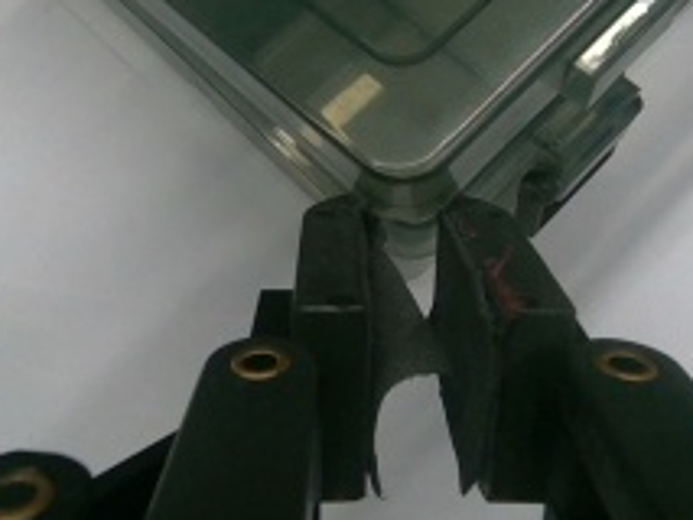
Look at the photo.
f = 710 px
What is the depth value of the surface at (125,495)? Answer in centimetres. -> 6.7 cm
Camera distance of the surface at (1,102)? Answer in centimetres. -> 16.3 cm
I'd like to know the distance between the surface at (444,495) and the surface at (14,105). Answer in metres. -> 0.129 m
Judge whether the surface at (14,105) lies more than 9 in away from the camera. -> No
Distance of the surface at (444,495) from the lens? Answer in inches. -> 5.4 in
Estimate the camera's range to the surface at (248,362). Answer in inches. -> 2.9 in
